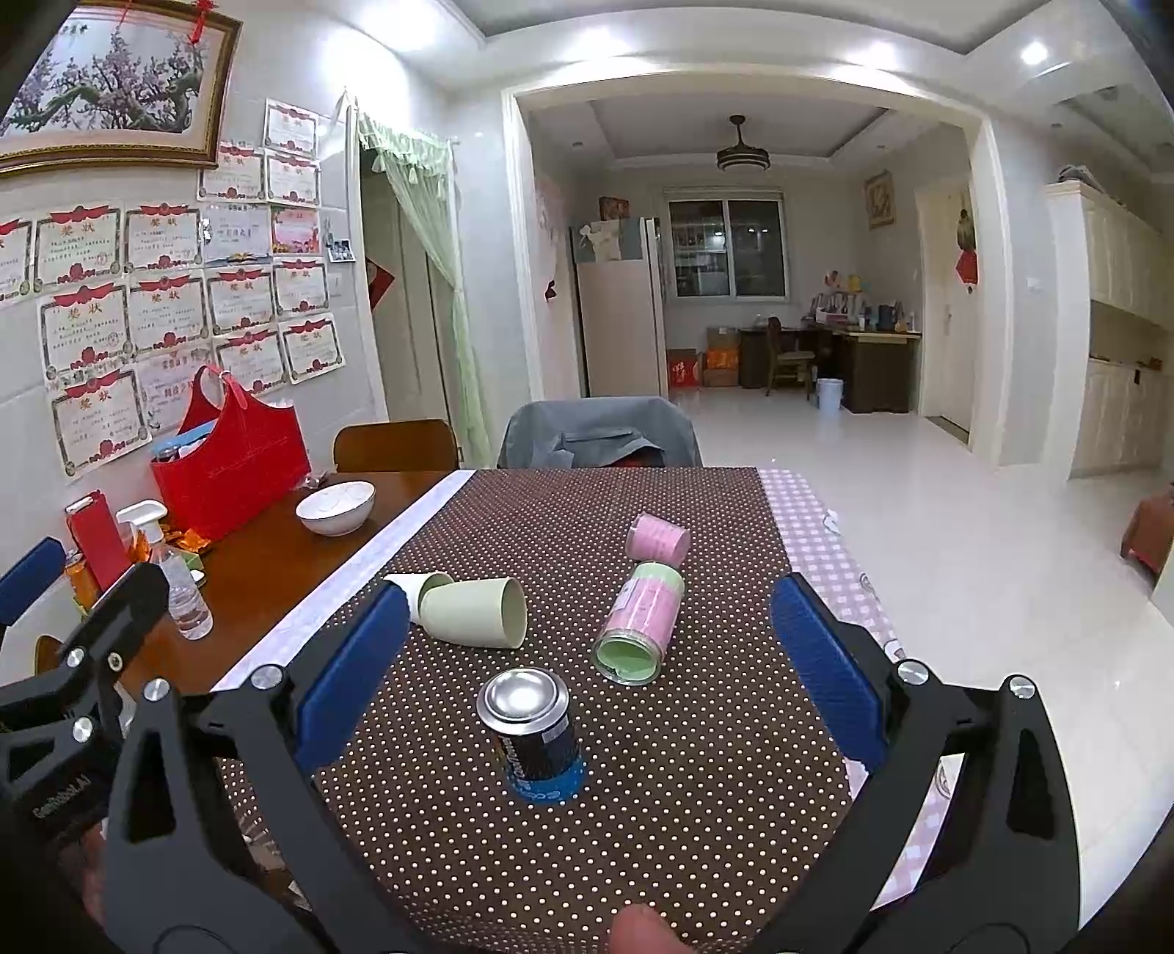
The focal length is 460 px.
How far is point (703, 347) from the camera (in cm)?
497.4
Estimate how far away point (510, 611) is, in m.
0.479
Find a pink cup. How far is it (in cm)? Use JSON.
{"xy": [659, 538], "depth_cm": 57.4}
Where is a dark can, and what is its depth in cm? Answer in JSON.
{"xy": [534, 734], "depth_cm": 24.9}
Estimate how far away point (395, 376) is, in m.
2.487
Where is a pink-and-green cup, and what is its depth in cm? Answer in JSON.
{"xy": [637, 622], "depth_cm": 40.2}
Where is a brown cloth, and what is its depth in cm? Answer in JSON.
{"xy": [661, 808], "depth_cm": 26.8}
